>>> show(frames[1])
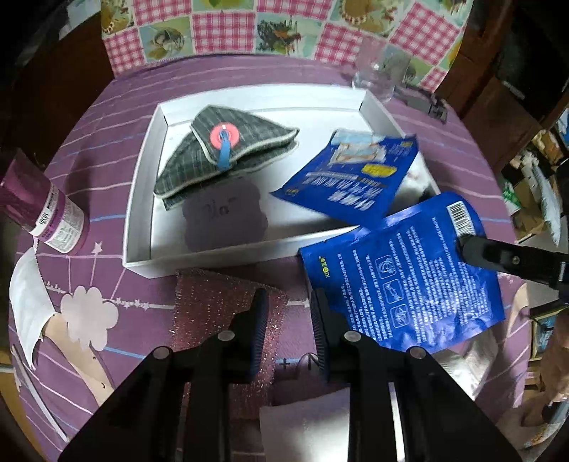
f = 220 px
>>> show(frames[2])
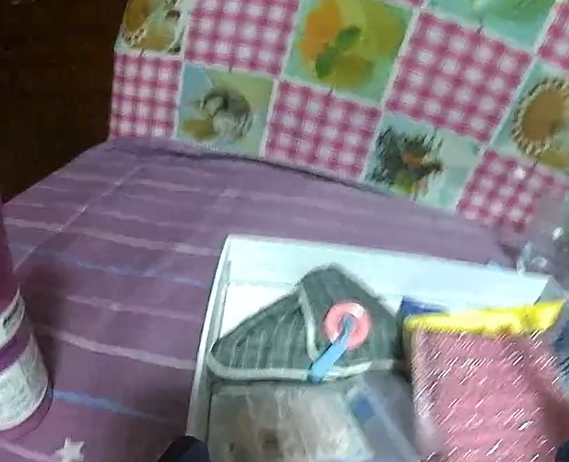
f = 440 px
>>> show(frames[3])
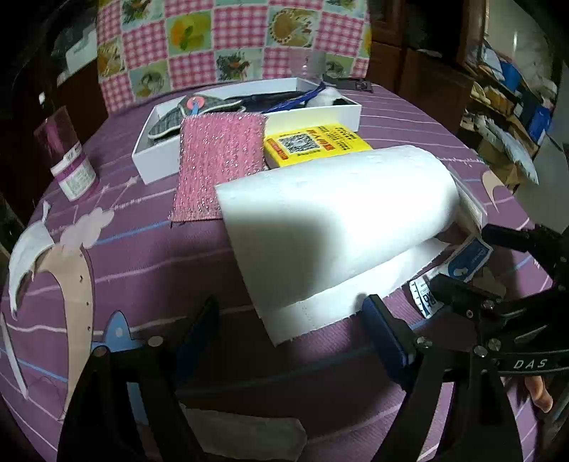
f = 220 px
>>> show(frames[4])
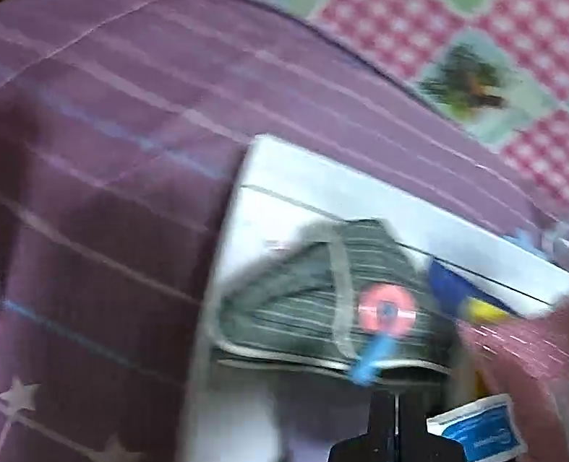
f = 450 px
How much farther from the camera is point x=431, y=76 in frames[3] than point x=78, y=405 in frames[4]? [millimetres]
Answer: 298
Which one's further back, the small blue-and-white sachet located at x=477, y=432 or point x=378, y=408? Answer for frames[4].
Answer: small blue-and-white sachet located at x=477, y=432
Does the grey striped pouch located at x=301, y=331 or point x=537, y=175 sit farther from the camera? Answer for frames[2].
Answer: point x=537, y=175
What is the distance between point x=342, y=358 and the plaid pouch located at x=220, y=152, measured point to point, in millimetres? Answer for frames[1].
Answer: 159
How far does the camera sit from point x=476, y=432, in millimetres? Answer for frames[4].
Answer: 150
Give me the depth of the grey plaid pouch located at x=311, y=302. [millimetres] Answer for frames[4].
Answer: 183
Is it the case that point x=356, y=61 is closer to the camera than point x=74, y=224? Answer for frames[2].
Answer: no
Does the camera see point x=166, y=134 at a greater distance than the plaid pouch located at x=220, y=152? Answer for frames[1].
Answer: yes
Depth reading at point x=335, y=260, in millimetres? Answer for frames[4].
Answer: 196
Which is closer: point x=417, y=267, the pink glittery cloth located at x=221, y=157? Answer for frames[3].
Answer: point x=417, y=267
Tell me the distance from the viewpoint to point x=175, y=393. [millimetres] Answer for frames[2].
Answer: 226
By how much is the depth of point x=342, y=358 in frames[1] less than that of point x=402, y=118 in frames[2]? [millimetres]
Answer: 394
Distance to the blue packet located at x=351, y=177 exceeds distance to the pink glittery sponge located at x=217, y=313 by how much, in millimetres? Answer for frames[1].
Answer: 33
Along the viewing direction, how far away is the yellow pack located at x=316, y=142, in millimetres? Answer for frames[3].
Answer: 196
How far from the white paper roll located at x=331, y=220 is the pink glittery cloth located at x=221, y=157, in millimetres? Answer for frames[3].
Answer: 117
